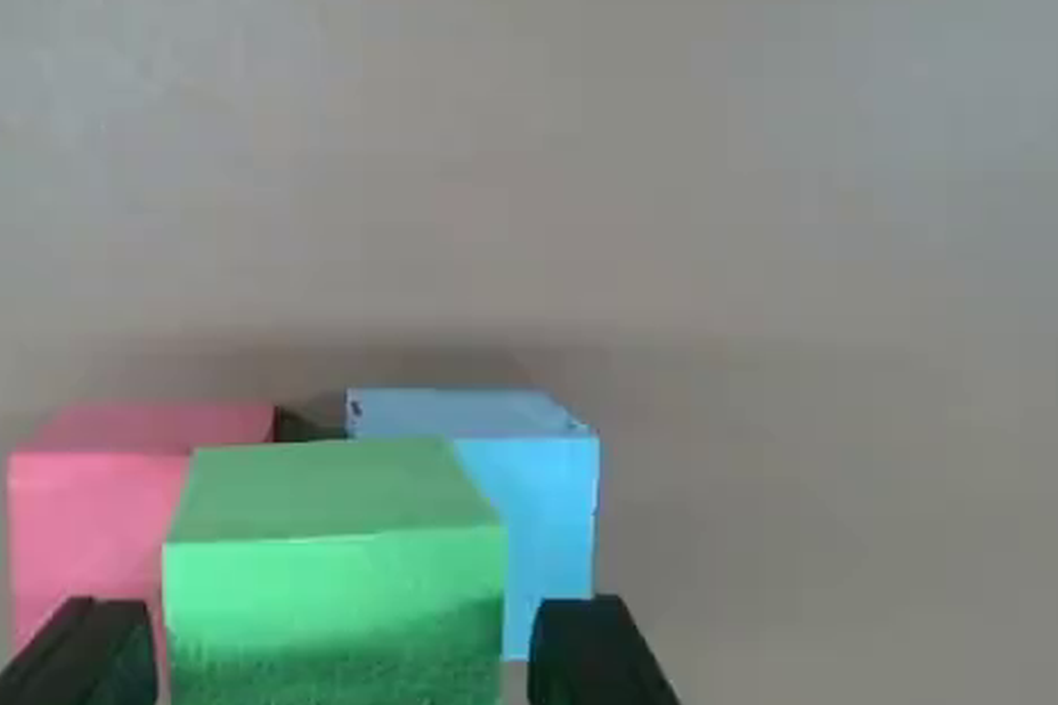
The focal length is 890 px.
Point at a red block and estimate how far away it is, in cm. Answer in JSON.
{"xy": [96, 482], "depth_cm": 20.9}
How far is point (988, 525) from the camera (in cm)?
30.6
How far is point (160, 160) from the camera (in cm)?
25.4
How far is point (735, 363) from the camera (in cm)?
28.5
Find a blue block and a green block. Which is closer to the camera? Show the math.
Blue block: pixel (527, 452), depth ≈ 22.0 cm
Green block: pixel (336, 571), depth ≈ 15.2 cm
Depths: 15.2 < 22.0
Closer to the camera: green block
